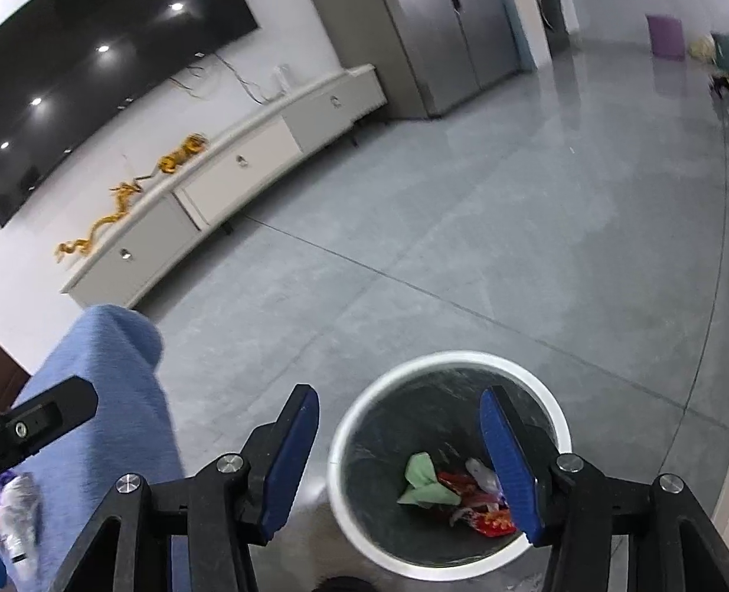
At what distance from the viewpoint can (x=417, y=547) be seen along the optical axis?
32.0 cm

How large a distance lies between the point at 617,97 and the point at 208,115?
6.686 ft

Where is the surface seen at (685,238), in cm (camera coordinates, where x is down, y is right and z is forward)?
(-15.1, 79.7, 63.7)

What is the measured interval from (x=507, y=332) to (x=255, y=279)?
2.841 feet

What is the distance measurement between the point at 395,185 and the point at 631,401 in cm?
108.5

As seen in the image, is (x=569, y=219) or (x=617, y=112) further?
(x=617, y=112)

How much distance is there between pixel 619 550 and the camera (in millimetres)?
332

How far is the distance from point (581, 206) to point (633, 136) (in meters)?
0.56

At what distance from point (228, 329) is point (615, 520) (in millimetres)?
1148

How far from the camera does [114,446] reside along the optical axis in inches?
9.87

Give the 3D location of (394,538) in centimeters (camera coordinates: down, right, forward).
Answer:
(25.7, 2.5, 32.2)

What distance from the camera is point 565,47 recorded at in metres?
2.18

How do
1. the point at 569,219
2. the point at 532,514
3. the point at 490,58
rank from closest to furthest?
the point at 532,514 → the point at 569,219 → the point at 490,58

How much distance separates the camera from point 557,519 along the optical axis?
5.8 cm

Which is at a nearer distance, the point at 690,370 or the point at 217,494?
the point at 217,494

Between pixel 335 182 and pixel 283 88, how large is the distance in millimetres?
685

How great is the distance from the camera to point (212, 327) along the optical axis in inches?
44.89

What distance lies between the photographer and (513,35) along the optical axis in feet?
5.68

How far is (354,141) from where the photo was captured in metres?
1.79

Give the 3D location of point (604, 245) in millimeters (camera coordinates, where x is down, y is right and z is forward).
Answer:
(-126, 581, 738)

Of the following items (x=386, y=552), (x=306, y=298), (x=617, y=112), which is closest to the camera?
(x=386, y=552)

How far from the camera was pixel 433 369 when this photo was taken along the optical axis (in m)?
0.41

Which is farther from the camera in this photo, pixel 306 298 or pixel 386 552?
pixel 306 298
